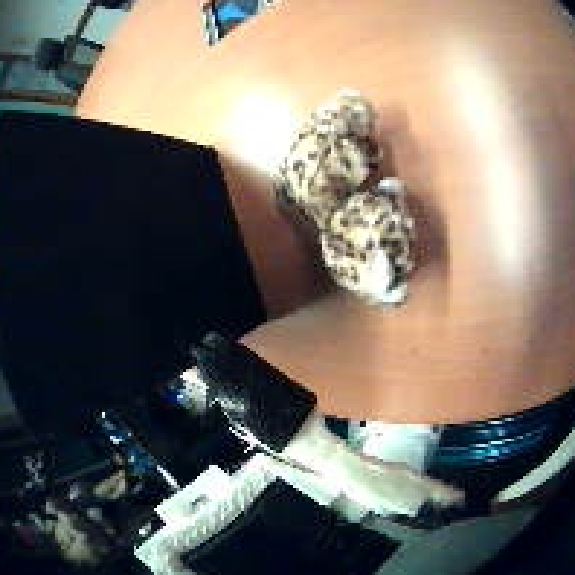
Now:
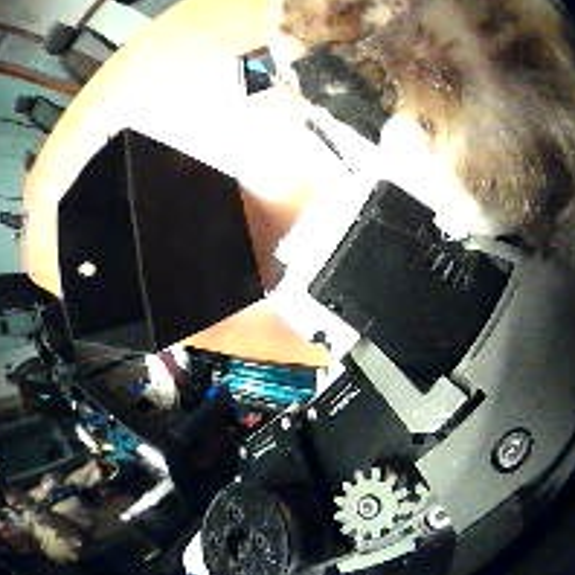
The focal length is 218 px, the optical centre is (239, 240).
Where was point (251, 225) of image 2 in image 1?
[239, 213]
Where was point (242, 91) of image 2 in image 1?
[212, 38]
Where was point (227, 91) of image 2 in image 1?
[197, 45]
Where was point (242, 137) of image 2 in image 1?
[216, 92]
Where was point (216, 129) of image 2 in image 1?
[187, 92]
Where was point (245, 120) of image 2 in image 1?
[218, 69]
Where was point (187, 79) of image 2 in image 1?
[157, 51]
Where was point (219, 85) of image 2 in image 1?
[188, 43]
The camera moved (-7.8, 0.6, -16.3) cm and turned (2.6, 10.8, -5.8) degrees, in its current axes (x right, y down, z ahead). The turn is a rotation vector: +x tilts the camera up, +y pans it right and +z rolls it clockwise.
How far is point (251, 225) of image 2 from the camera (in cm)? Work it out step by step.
In image 1: (239, 213)
Lens distortion: small
Without the rotation = (239, 213) rotated by (-2.6, -10.8, 5.8) degrees = (200, 221)
Parallax in x = 200 - 251 = -51 px
Pixels from centre = 200 - 239 = -39 px
Depth = (focal length * move right - pixels from centre * move ahead) / parallax = (218 * (-7.8) - (-39) * (-16.3)) / (-51) = (-1700.4 - 635.7) / (-51) = -2336.1 / (-51) = 45.8 cm
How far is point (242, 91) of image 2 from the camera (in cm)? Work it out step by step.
In image 1: (212, 38)
Lens distortion: too large to triangulate
Depth ~ 47.5 cm
